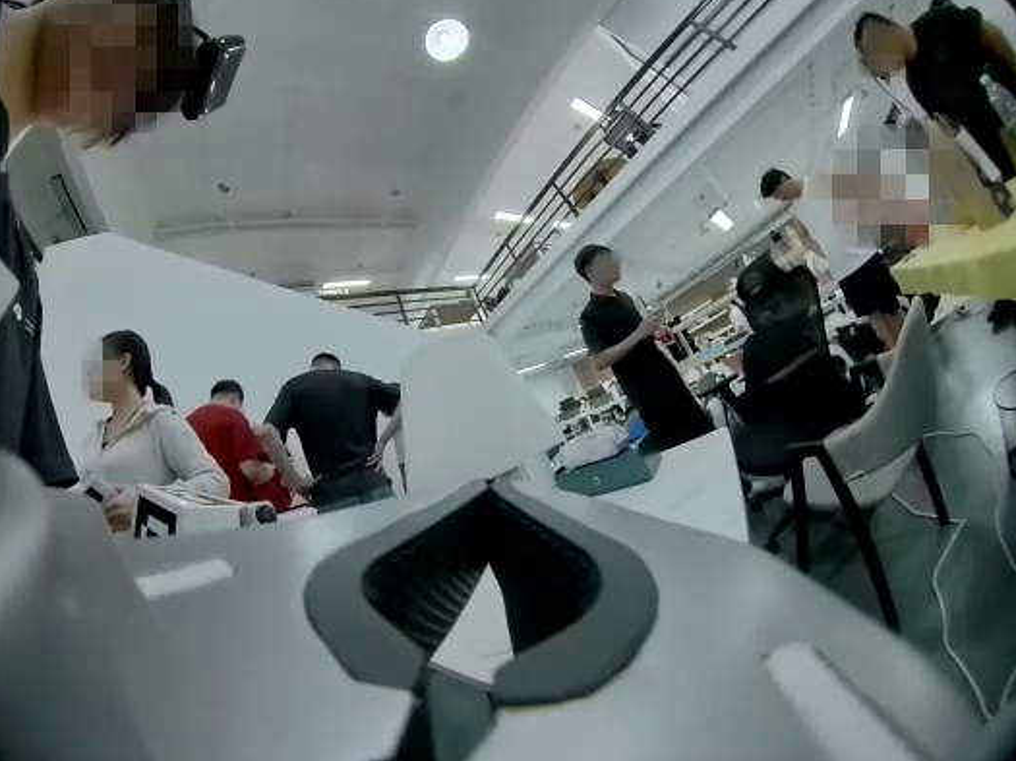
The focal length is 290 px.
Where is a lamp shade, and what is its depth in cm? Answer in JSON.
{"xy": [448, 403], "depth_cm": 31.2}
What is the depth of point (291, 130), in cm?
292.7
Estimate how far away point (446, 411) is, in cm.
30.8
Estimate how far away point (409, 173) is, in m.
4.328
